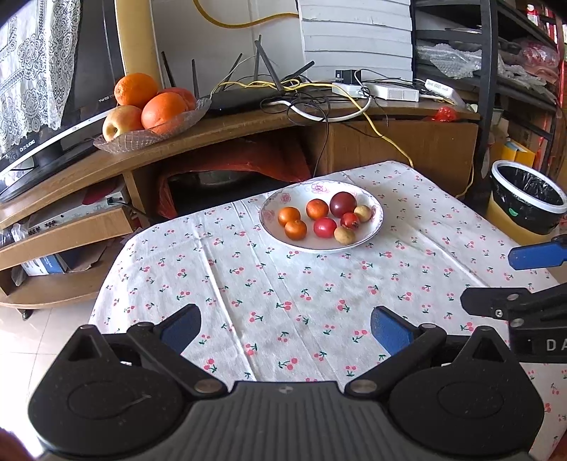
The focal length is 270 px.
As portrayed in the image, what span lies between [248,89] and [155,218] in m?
0.387

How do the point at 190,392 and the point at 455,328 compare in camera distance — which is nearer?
the point at 190,392

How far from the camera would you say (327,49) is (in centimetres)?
63.0

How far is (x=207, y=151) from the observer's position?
547 mm

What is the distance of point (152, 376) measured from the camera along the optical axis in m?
0.058

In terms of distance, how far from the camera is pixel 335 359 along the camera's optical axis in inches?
9.45

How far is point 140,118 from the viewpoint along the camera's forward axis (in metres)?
0.372

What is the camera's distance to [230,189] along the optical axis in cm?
57.7

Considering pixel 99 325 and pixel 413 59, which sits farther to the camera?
pixel 413 59

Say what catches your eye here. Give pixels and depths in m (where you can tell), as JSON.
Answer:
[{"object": "router", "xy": [245, 98], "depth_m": 0.519}, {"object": "cherry-print tablecloth", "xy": [284, 284], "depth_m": 0.324}, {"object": "wooden TV stand", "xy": [227, 128], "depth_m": 0.419}, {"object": "lined waste bin", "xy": [528, 199]}, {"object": "white floral bowl", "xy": [372, 231], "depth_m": 0.350}]

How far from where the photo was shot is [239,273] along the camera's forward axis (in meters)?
0.342

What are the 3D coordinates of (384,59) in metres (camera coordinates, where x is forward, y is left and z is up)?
(0.664, -0.330, 0.617)

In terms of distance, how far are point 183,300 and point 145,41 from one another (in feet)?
1.932

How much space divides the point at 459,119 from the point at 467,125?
0.029 metres

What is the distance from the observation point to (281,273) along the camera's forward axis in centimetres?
33.9

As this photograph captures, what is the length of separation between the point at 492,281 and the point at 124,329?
486 mm

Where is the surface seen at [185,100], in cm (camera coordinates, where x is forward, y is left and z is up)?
(43.5, 19.5, 28.6)

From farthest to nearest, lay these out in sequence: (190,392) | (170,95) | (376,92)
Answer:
(376,92)
(170,95)
(190,392)
